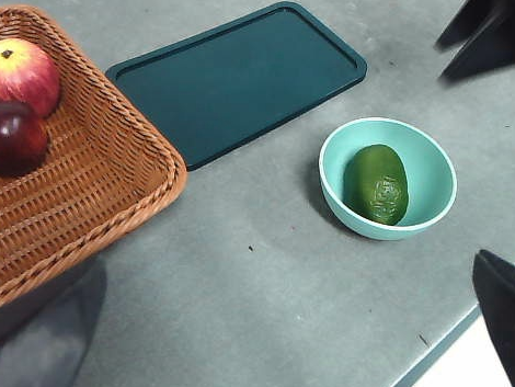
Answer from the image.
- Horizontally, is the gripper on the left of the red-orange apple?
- nope
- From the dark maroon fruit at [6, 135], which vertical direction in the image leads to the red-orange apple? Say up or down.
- up
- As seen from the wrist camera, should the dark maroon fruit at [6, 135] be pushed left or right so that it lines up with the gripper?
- right
